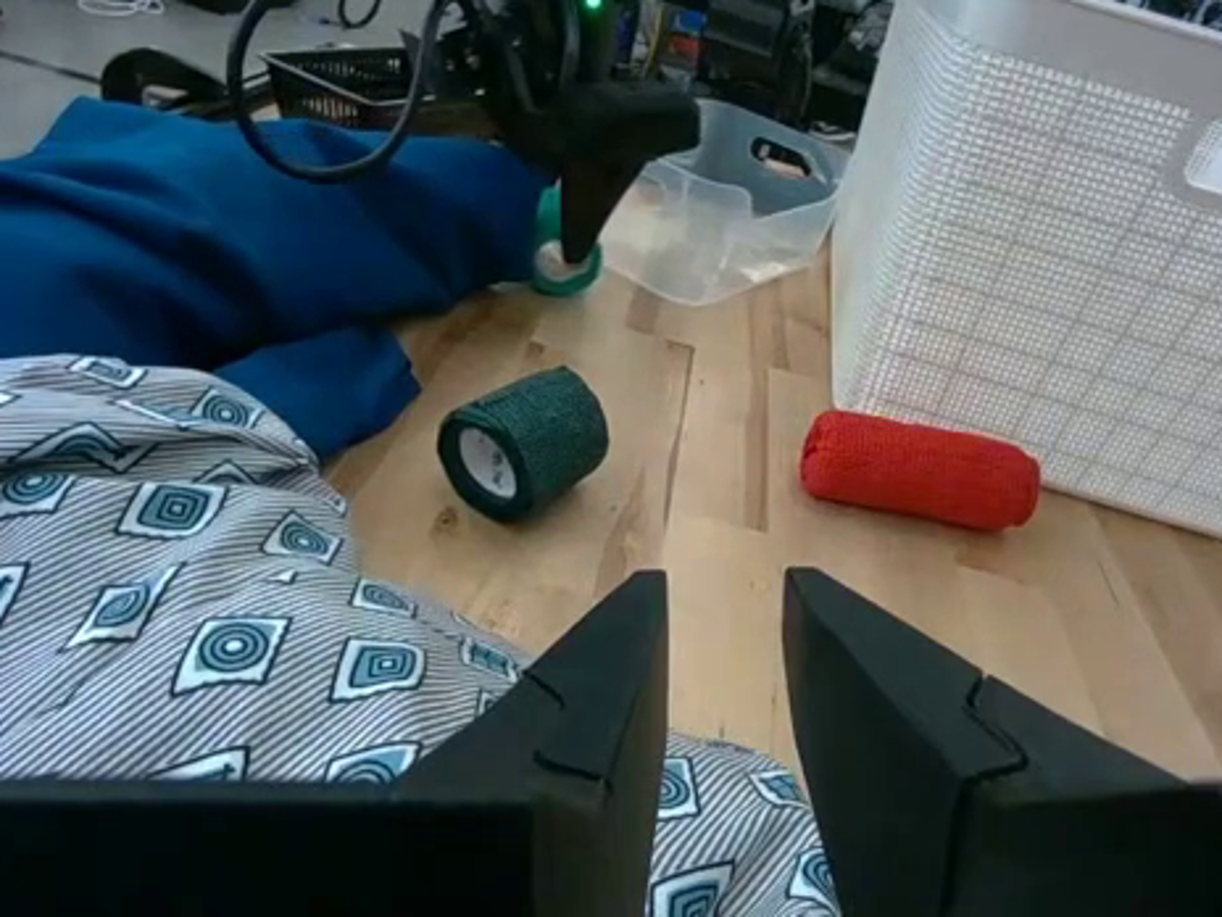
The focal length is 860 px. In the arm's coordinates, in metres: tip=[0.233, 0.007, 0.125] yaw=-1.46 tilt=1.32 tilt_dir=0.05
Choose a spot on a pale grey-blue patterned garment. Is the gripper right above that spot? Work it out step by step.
Pale grey-blue patterned garment: at (98, 610)
Going straight down, the gripper lands: below the picture
Error right in the picture ≈ -0.105 m
Error up in the picture ≈ 0.036 m
Picture right, in the arm's axes = (cos(yaw), sin(yaw)) = (cos(-1.46), sin(-1.46)) = (0.111, -0.994)
Picture up, in the arm's axes = (-sin(yaw), cos(yaw)) = (0.994, 0.111)
Move = error right × picture right + error up × picture up = -0.105 × (0.111, -0.994) + 0.036 × (0.994, 0.111) = (0.024, 0.108) m
Goal = tip + move = (0.233, 0.007) + (0.024, 0.108) = (0.257, 0.115) m
Distance to move = √(0.024² + 0.108²) = 0.111 m
Lined up (within 0.02 m)? 0.111 ≥ 0.02, so no
